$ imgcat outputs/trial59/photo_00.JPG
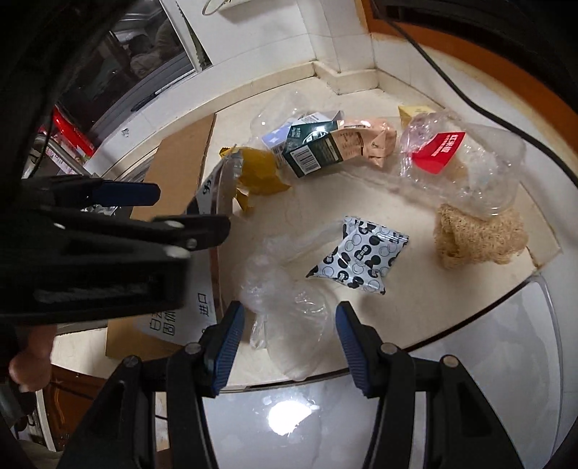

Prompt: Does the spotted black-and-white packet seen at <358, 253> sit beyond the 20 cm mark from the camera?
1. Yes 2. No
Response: 2.

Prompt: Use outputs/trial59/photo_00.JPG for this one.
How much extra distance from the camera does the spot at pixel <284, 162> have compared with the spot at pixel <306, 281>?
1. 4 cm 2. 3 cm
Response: 1.

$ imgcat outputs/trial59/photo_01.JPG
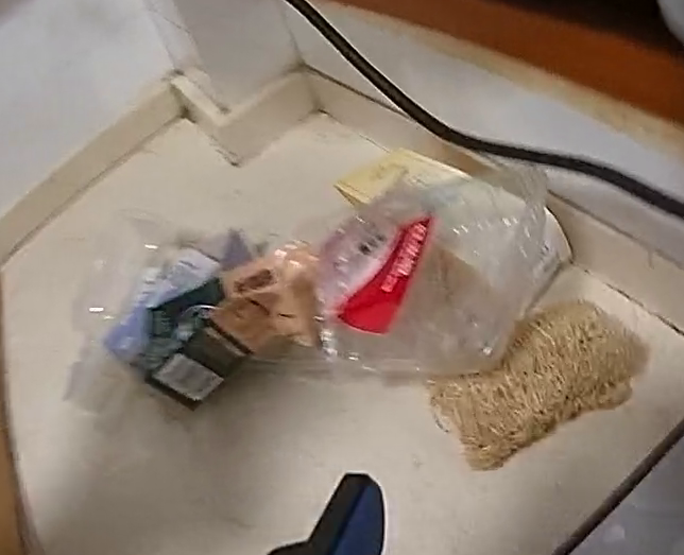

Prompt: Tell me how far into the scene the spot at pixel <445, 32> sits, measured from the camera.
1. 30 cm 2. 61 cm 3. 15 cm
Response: 1.

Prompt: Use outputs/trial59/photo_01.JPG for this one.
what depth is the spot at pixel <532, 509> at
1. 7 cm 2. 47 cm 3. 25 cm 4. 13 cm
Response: 3.

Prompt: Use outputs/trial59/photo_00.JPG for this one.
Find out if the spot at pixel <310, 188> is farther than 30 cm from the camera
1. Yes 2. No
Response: 2.

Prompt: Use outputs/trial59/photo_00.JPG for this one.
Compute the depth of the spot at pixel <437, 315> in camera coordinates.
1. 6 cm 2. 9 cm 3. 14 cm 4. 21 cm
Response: 3.

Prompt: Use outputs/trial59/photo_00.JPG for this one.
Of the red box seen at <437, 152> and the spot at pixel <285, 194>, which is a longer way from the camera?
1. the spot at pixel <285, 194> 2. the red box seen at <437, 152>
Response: 1.

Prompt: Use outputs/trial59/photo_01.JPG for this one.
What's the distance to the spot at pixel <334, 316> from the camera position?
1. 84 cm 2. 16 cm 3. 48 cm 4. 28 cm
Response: 4.

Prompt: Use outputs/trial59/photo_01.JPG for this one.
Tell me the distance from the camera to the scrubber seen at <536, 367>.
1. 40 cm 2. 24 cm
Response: 2.

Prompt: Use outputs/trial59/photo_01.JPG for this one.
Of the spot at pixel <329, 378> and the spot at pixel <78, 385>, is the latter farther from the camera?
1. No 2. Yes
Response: 2.

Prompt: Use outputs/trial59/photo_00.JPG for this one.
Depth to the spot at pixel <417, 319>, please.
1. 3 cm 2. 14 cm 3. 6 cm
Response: 2.

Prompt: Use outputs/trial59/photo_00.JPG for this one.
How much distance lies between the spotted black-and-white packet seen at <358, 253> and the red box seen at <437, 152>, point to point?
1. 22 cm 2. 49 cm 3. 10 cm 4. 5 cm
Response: 3.

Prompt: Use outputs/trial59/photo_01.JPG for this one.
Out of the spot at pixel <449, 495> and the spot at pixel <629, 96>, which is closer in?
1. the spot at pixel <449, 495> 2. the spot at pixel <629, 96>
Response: 2.

